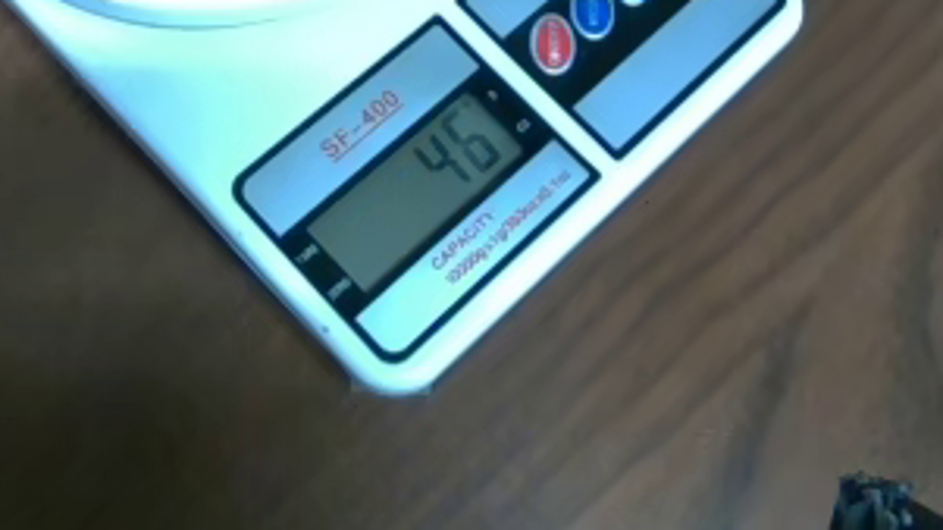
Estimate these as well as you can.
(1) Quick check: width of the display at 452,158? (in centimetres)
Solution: Measured across, the display at 452,158 comes to 2.1 centimetres.
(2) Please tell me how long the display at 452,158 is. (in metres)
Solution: In real life, the display at 452,158 is about 0.051 metres long.
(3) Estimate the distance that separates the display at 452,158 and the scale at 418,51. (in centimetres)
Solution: The Euclidean distance from the display at 452,158 to the scale at 418,51 measures 2.8 centimetres.
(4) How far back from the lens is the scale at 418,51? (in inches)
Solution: The scale at 418,51 is at a depth of 9.6 inches.
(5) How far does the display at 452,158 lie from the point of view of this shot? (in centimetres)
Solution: In this image, the depth of the display at 452,158 is roughly 23.5 centimetres.
